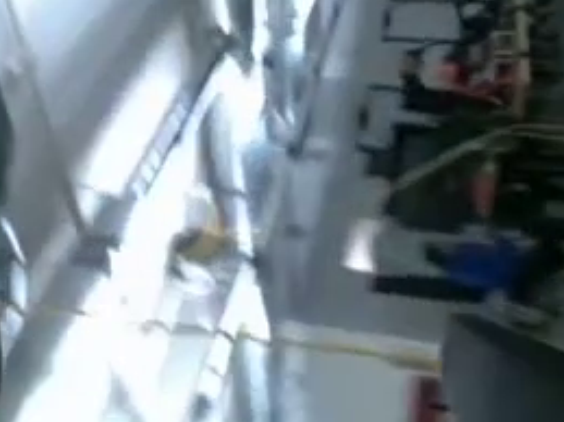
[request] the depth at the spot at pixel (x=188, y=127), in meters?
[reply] 4.42
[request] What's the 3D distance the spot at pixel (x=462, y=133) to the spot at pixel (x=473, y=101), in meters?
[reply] 0.23
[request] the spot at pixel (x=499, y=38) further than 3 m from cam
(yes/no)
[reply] Yes.
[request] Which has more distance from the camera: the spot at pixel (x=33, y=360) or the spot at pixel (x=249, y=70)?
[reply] spot at pixel (x=249, y=70)
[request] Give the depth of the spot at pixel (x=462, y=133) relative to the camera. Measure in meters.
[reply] 4.70
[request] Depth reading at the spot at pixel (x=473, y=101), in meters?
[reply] 4.76
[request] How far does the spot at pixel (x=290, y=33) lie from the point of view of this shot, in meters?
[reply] 4.97
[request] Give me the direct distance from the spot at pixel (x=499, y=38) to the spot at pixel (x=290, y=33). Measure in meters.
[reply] 1.34
